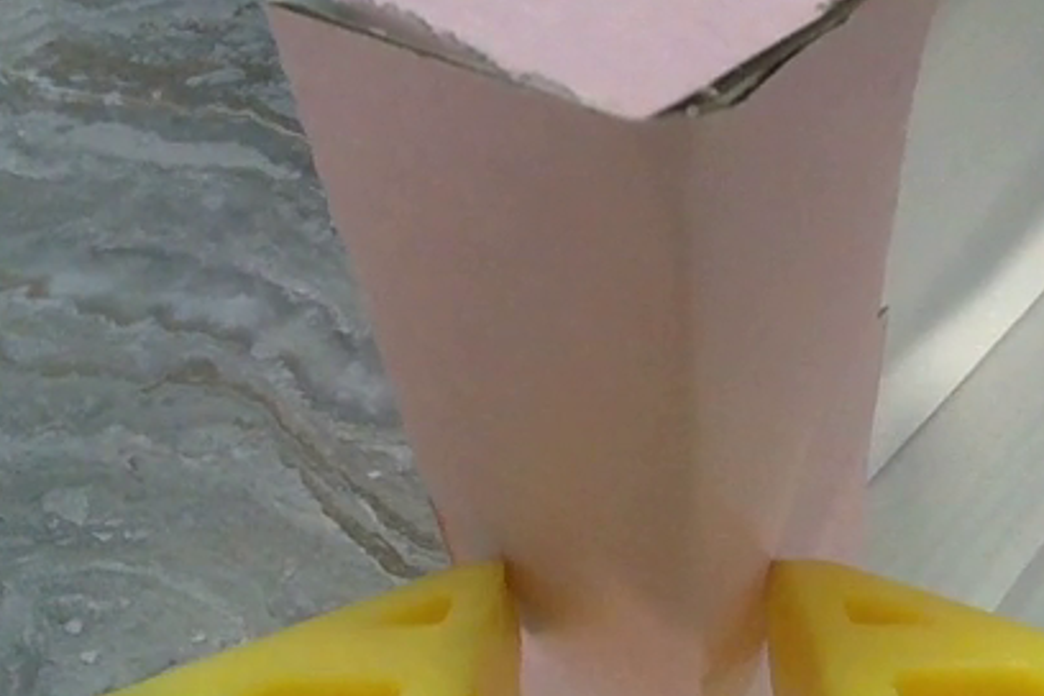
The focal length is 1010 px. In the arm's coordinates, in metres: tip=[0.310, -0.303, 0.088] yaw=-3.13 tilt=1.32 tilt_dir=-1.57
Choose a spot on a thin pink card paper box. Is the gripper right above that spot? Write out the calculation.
Thin pink card paper box: pixel (602, 95)
Going straight down, the gripper lands at: (643, 617)
Gap right in the image ≈ -0.003 m
Gap up in the image ≈ -0.001 m
Image right, in the arm's axes = (cos(yaw), sin(yaw)) = (cos(-3.13), sin(-3.13)) = (-1.000, -0.012)
Image up, in the arm's axes = (-sin(yaw), cos(yaw)) = (0.012, -1.000)
Move = gap right * image right + gap up * image up = -0.003 * (-1.000, -0.012) + (-0.001) * (0.012, -1.000) = (0.003, 0.001) m
New position = tip + move = (0.310, -0.303) + (0.003, 0.001) = (0.313, -0.302) m
Distance to move = sqrt(0.003^2 + 0.001^2) = 0.003 m
Lined up (within 0.02 m)? 0.003 < 0.02, so yes
